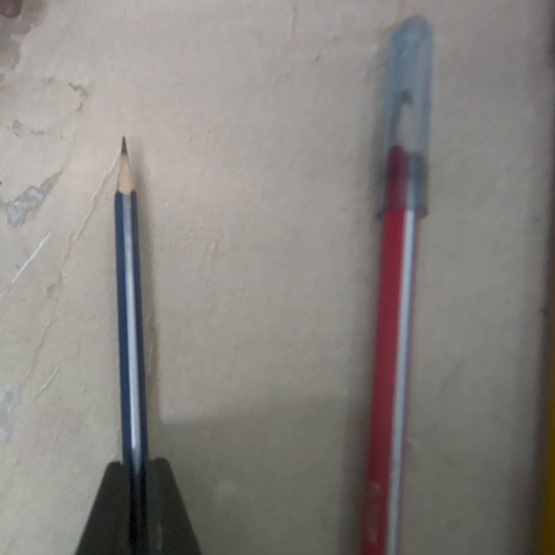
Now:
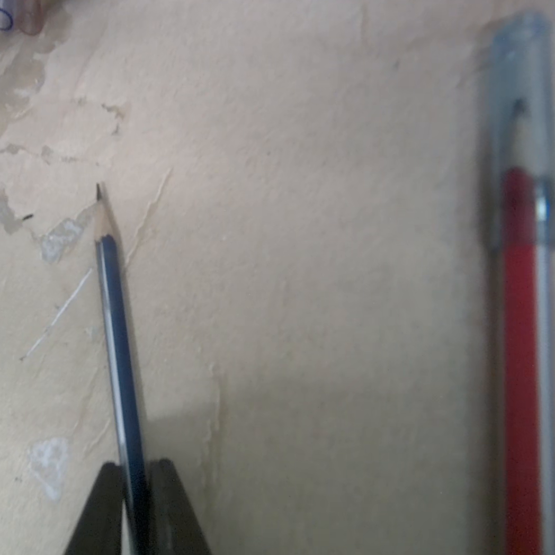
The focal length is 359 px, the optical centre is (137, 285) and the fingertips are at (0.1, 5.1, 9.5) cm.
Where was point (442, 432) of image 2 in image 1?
[331, 372]
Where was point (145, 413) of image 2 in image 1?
[89, 360]
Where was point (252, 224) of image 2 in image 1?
[190, 193]
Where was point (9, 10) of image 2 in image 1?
out of view
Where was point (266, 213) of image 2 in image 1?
[203, 184]
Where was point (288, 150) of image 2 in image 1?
[224, 130]
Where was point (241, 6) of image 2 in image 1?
[194, 1]
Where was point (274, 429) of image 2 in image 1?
[196, 371]
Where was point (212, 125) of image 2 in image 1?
[162, 106]
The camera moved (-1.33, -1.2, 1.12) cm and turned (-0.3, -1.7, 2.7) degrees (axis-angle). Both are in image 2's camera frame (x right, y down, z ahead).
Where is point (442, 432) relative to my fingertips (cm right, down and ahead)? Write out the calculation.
Same point in image 1: (331, 372)
Lens distortion: small
Corrected for the turn = (331, 372) rotated by (0.3, 1.7, -2.7) degrees = (349, 362)
Shift in x = 349 - 442 = -93 px
Pixels from centre = 349 - 137 = 212 px
Depth = (focal length · move right - pixels from centre · move ahead) / shift = (359 · (-1.33) - 212 · 1.12) / (-93) = (-477.47 - 237.44) / (-93) = -714.91 / (-93) = 7.7 cm
Right of the camera ≈ 6.6 cm
Down from the camera ≈ 3.0 cm
From the fingertips = (right, down, depth) - fingertips = (6.6, 3.0, 7.7) - (0.1, 5.1, 9.5) = (6.5, -2.1, -1.8) cm
If I closed now, would that point be between the fingertips? no
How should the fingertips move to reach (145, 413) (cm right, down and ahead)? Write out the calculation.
Same point in image 1: (89, 360)
Lens distortion: small
Corrected for the turn = (89, 360) rotated by (0.3, 1.7, -2.7) degrees = (103, 360)
Shift in y = 360 - 413 = -53 px
Pixels from centre = 360 - 285 = 75 px
Depth = (focal length · move down - pixels from centre · move ahead) / shift = (359 · (-1.2) - 75 · 1.12) / (-53) = (-430.8 - 84) / (-53) = -514.8 / (-53) = 9.7 cm
Right of the camera ≈ 0.2 cm
Down from the camera ≈ 3.2 cm
From the fingertips = (right, down, depth) - fingertips = (0.2, 3.2, 9.7) - (0.1, 5.1, 9.5) = (0.1, -1.9, 0.2) cm
If I closed now, would that point be between the fingertips? maybe
